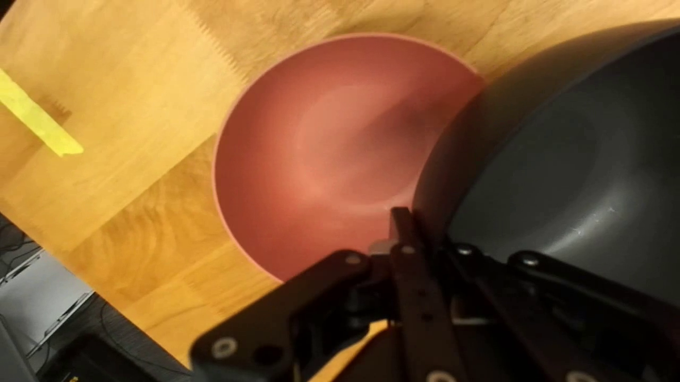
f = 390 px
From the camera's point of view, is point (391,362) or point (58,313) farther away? That would be point (58,313).
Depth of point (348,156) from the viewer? Around 0.280 m.
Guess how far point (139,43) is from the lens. That's 0.269 m.
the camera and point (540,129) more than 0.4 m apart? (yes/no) No
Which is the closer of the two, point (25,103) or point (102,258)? Point (25,103) is in front.
